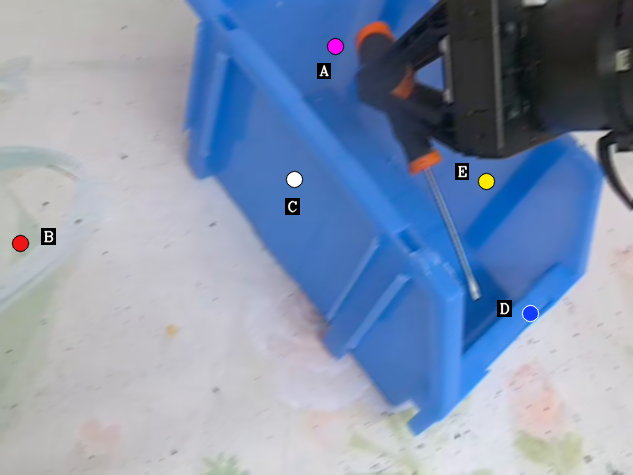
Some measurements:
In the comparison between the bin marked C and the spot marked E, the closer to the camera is the bin marked C.
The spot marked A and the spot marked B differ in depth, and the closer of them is the spot marked B.
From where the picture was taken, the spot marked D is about 13.2 in away.
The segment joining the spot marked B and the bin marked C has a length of 5.9 in.
